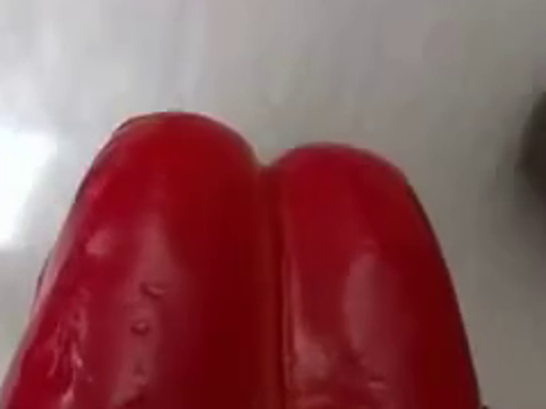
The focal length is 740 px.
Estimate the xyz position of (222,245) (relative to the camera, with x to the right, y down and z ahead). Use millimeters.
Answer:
(-5, 4, 73)

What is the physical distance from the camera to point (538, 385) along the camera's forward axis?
0.24 meters

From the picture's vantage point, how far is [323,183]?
0.09 meters

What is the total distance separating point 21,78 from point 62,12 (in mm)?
23

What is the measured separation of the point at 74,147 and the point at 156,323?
16.0cm

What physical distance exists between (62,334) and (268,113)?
16.6 centimetres

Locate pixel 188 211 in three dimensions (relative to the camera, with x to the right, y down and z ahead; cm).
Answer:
(-0.9, 0.1, 7.5)

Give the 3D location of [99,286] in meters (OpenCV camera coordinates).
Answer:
(-0.017, 0.008, 0.069)

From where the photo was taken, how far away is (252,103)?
0.23 meters

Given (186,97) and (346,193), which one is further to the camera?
(186,97)

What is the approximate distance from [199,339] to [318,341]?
0.039ft

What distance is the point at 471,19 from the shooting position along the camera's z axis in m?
0.24

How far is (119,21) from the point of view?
0.721 ft

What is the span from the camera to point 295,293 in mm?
75

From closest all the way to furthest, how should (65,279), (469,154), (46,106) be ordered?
(65,279)
(46,106)
(469,154)

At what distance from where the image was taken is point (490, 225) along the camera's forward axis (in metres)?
0.24

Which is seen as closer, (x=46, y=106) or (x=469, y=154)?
(x=46, y=106)

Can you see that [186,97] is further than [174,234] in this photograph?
Yes

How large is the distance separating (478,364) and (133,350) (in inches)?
7.63

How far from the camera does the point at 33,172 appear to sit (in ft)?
0.70

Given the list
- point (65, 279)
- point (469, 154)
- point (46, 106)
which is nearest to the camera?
point (65, 279)

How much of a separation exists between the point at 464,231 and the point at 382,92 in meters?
0.05

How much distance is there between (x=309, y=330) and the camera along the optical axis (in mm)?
72
